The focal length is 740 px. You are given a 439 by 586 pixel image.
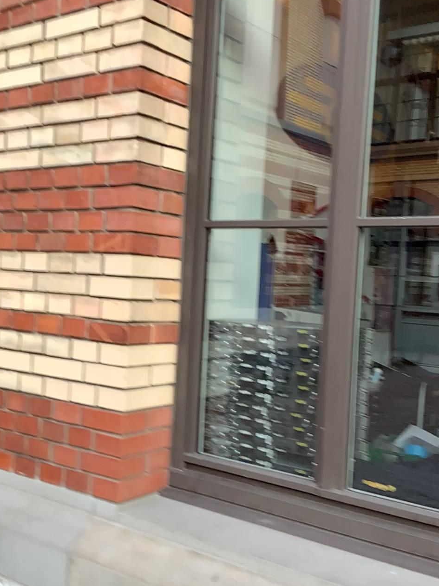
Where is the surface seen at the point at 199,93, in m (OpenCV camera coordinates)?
(-0.06, -0.64, 2.38)

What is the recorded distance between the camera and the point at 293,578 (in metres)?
1.87

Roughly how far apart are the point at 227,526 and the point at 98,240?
0.97m

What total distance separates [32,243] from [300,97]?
79.2 inches

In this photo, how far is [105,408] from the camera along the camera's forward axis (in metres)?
2.35

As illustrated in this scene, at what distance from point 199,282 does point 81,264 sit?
392mm

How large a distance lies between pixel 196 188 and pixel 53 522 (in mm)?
1160

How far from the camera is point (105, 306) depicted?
2.37 metres

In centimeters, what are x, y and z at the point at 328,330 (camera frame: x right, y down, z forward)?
(33, 12, 226)

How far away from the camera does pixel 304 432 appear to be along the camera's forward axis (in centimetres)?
236

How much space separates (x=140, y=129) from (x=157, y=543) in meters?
1.26

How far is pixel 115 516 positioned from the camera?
2.23m

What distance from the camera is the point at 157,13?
229cm

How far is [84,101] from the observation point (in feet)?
7.85

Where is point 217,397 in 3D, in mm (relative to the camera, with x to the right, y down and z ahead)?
(-8, 347, 2463)

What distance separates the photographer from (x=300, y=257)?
13.3 feet

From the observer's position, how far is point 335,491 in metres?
2.10
